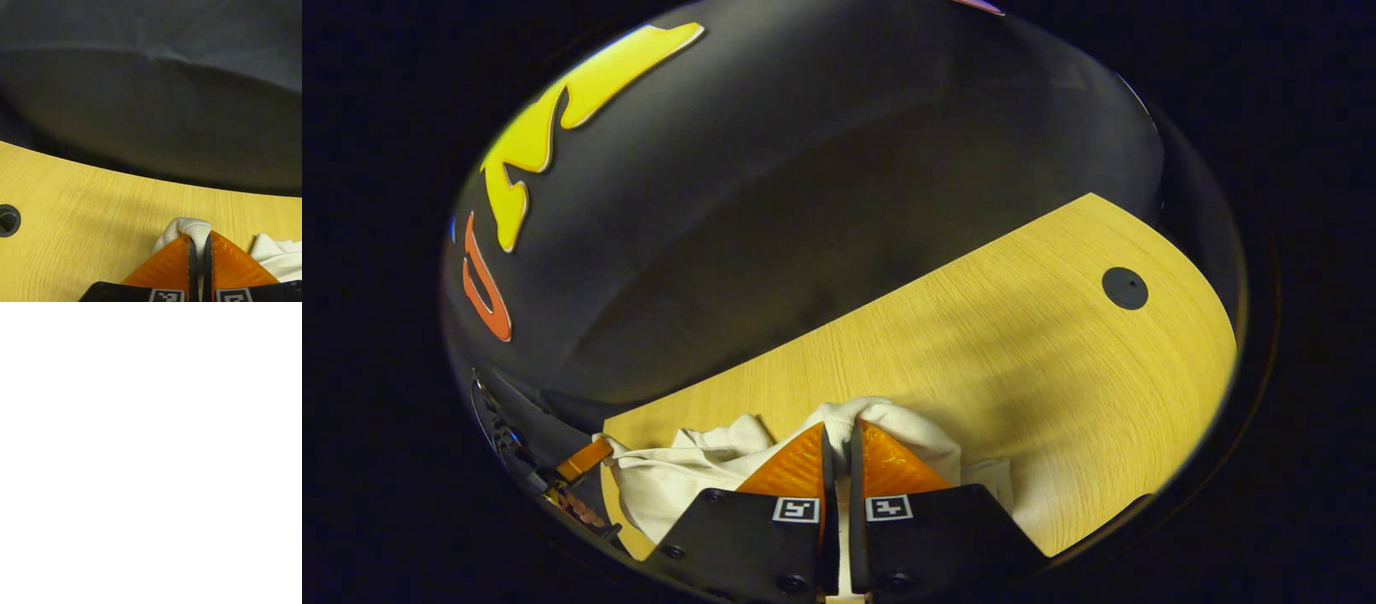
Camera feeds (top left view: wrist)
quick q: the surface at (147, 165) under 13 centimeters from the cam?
No.

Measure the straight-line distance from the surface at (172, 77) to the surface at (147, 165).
About 13.7 centimeters.

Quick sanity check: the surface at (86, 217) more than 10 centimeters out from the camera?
Yes.

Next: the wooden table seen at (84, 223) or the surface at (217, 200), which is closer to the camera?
The wooden table seen at (84, 223).

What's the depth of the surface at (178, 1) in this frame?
About 13.7 centimeters.

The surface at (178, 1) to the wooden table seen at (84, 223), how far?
About 26.0 centimeters.

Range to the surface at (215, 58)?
About 16.4 centimeters.

